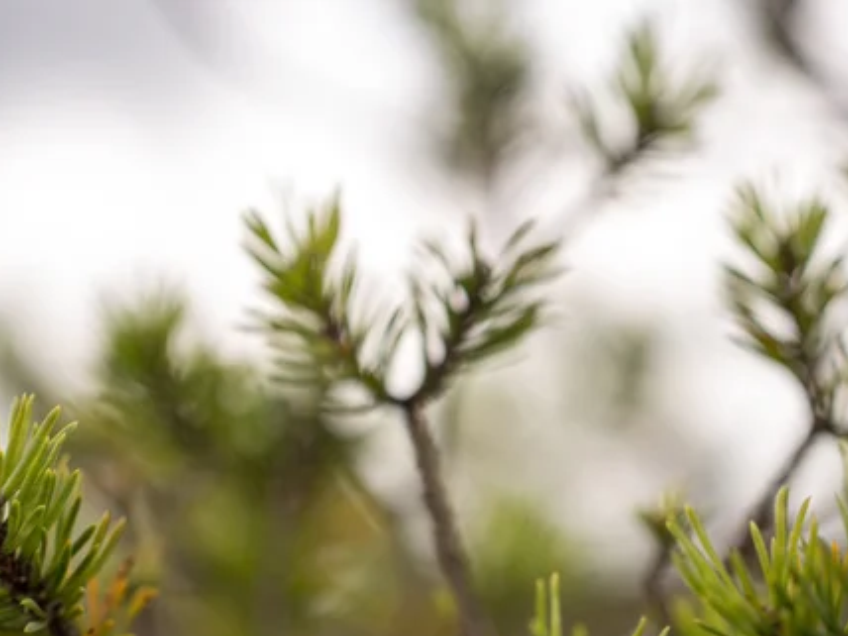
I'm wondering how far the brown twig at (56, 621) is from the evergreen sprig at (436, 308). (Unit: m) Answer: 0.151
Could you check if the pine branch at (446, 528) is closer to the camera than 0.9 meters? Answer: Yep
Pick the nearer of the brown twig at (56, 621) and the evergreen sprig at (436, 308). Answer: brown twig
